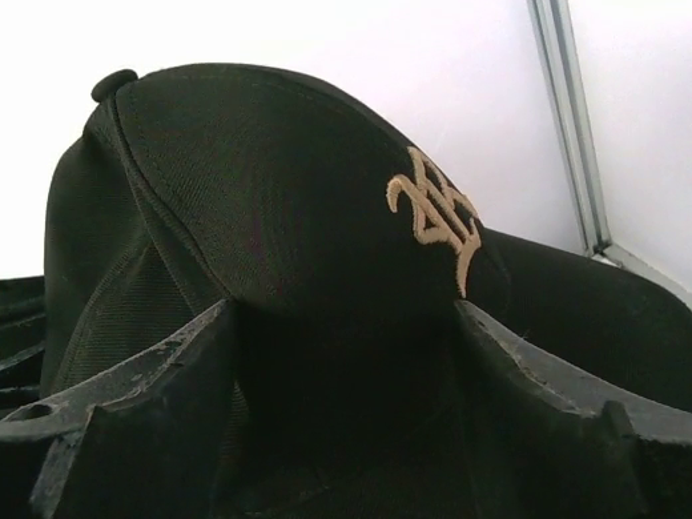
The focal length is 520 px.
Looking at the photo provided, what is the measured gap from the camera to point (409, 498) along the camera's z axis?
0.144 metres

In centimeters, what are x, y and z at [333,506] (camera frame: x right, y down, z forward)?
(-0.3, 6.8, 14.3)

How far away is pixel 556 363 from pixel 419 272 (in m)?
0.053

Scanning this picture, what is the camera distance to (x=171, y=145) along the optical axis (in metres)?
0.151

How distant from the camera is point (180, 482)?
0.316 feet

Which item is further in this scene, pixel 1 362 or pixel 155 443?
pixel 1 362

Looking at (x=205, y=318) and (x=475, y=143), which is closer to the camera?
(x=205, y=318)

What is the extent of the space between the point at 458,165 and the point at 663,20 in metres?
0.274

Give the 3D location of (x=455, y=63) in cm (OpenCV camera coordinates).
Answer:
(12.9, -23.1, 60.6)

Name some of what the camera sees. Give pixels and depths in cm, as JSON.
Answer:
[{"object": "tan logo", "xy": [433, 217], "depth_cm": 14.7}]

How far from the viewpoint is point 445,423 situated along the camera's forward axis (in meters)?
0.147

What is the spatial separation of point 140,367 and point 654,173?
2.145ft

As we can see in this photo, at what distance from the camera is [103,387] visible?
0.285 ft

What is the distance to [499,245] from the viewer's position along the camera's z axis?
0.167 meters

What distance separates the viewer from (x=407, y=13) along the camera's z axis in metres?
0.561

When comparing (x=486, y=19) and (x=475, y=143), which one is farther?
(x=475, y=143)

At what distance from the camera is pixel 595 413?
0.072 m

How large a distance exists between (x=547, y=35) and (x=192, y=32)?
0.402 m
